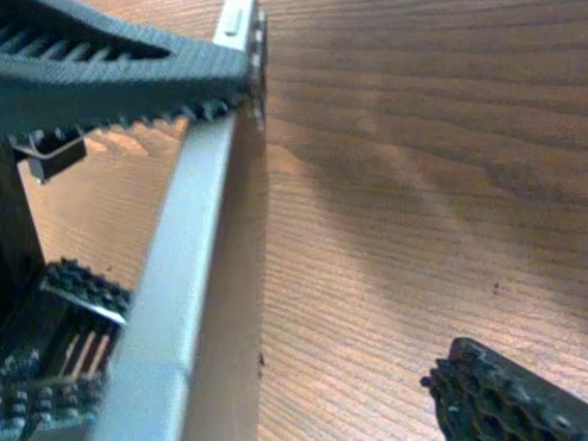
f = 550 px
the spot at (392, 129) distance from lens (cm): 26.7
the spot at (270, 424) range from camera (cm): 25.7
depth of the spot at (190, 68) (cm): 9.2
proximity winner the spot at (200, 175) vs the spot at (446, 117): spot at (200, 175)
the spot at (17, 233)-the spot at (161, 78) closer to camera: spot at (161, 78)
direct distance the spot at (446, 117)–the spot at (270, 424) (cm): 15.8
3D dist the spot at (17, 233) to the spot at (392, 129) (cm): 17.6
